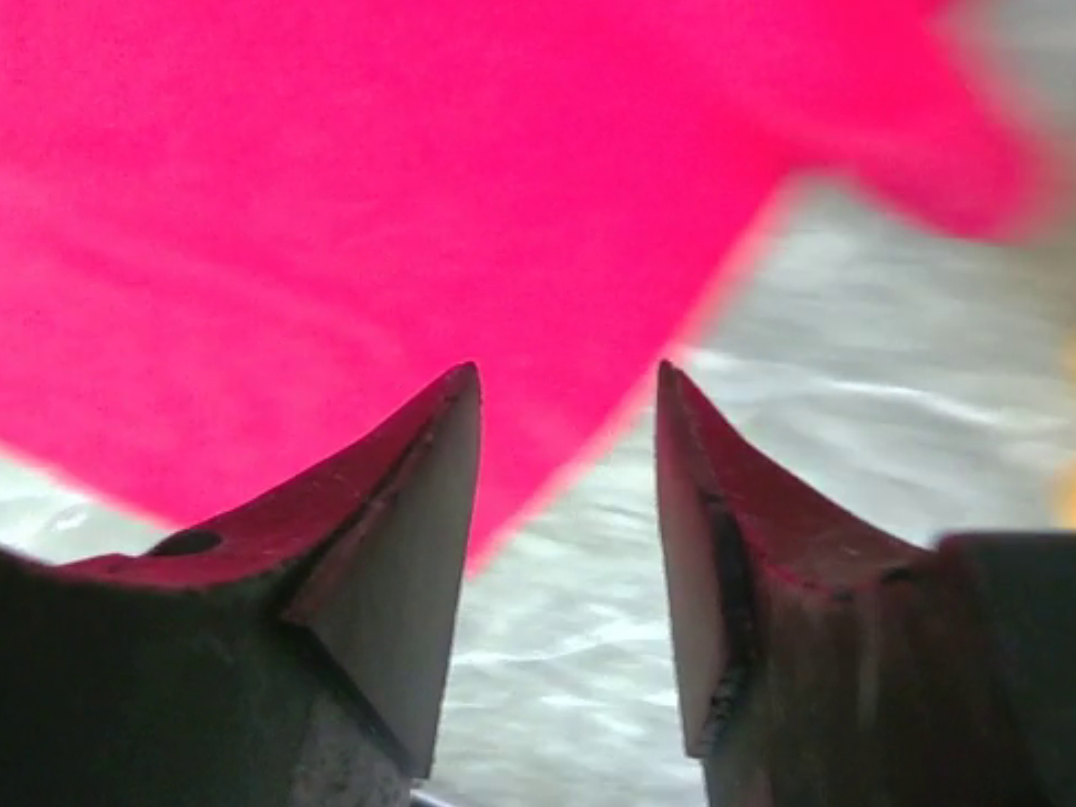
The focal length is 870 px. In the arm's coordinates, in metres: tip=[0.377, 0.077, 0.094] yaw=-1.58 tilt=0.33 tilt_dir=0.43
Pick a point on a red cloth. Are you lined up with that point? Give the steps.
Red cloth: pixel (309, 82)
Spot straight below the gripper: (624, 181)
Offset right in the image ≈ -0.078 m
Offset up in the image ≈ 0.023 m
Image right, in the arm's axes = (cos(yaw), sin(yaw)) = (cos(-1.58), sin(-1.58)) = (-0.009, -1.000)
Image up, in the arm's axes = (-sin(yaw), cos(yaw)) = (1.000, -0.009)
Move = offset right × image right + offset up × image up = -0.078 × (-0.009, -1.000) + 0.023 × (1.000, -0.009) = (0.024, 0.078) m
Goal = tip + move = (0.377, 0.077) + (0.024, 0.078) = (0.401, 0.155) m
Distance to move = √(0.024² + 0.078²) = 0.082 m
Lined up (within 0.02 m)? 0.082 ≥ 0.02, so no
